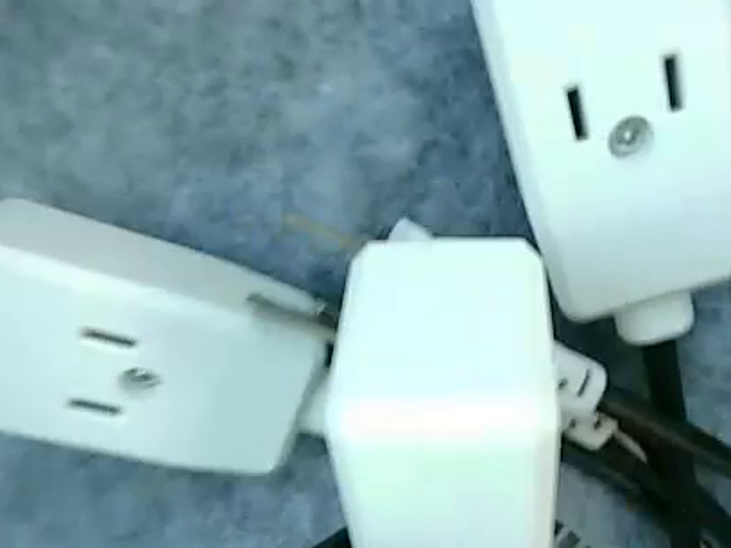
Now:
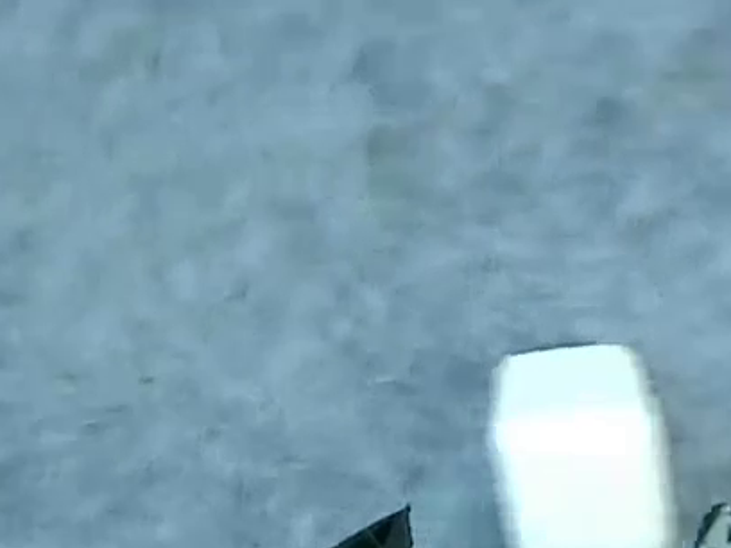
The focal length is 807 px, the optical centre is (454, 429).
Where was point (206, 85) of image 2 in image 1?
out of view
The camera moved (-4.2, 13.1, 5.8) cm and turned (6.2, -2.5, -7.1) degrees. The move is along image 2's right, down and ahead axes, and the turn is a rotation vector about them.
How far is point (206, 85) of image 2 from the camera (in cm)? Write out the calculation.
In image 1: out of view, so can't triangulate
Depth by eye ≈ 11.8 cm
